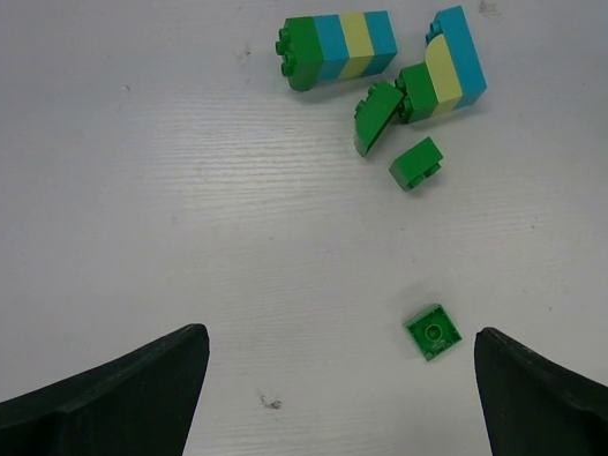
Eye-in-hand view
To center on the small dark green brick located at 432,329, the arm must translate right.
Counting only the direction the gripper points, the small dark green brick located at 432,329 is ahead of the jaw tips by 11.1 centimetres.
